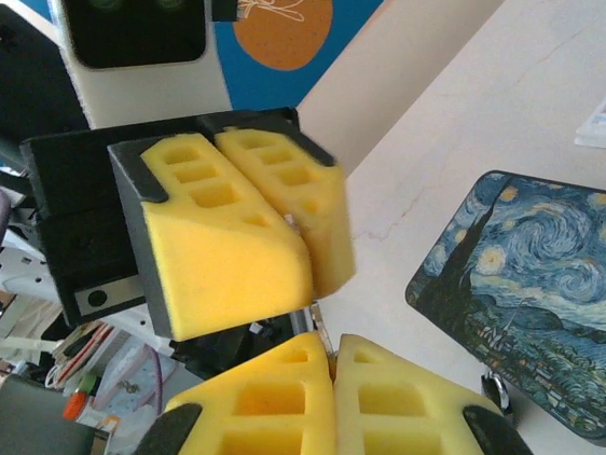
Question: My fingers vs the starry-night tin box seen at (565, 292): how far apart, left to right in centimeters?
Answer: 13.3 centimeters to the right

Question: How far forward along the gripper's pointing direction does the starry-night tin box sit relative to the gripper's fingertips in centimeters?
Answer: 12.4 centimeters

